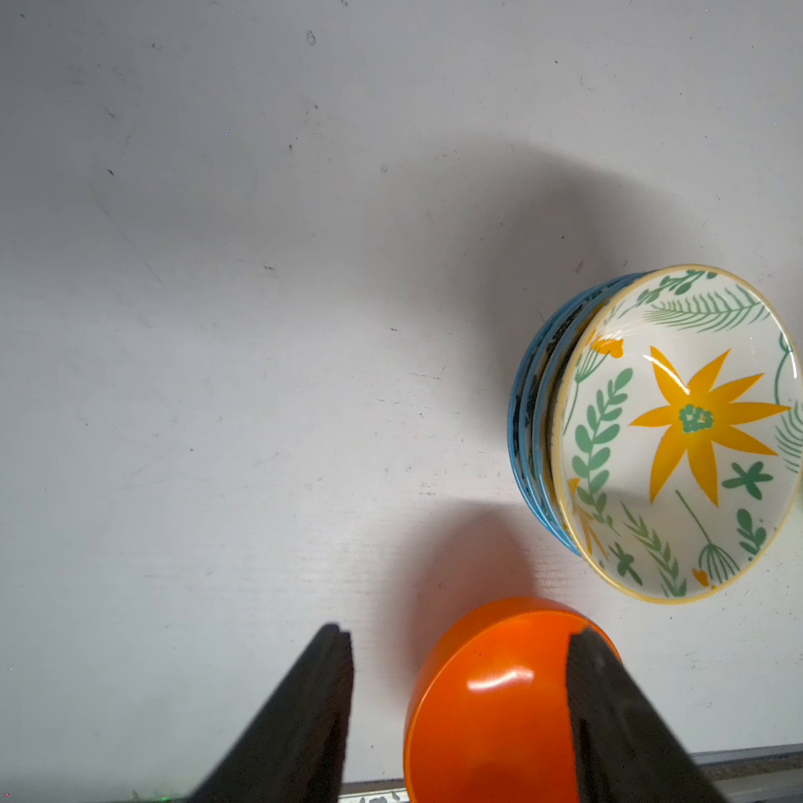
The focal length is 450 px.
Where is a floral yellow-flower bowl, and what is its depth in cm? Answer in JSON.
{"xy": [679, 405], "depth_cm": 22.1}
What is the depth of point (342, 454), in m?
0.23
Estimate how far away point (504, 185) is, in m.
0.24
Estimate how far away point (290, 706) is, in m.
0.07
